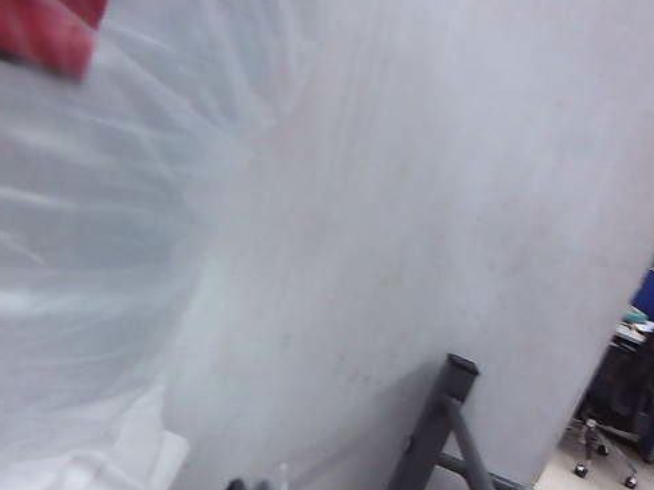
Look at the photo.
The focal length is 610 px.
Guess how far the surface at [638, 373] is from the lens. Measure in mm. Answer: 3379
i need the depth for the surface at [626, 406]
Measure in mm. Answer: 3410
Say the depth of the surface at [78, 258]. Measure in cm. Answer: 20.9
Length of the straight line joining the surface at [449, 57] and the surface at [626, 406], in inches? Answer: 138.8
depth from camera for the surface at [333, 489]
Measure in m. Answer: 0.462
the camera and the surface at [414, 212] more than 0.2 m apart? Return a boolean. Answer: true
